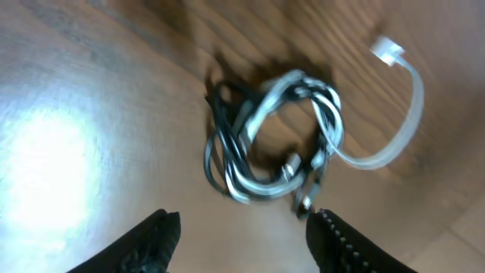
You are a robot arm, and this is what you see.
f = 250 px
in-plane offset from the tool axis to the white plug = 12 centimeters to the right, 5 centimeters up
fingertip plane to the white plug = 15 centimeters
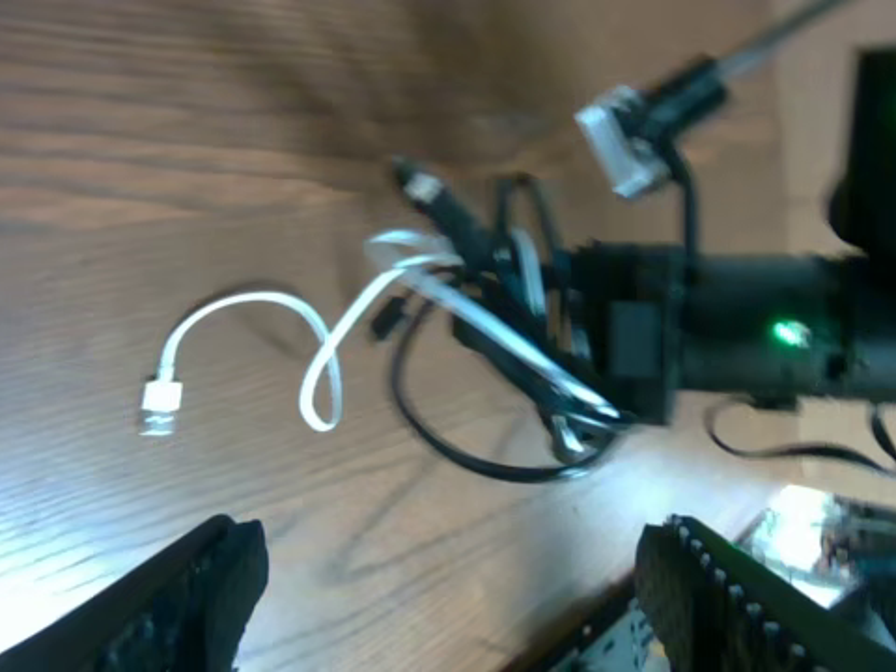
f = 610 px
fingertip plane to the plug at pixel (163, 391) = 19 centimeters
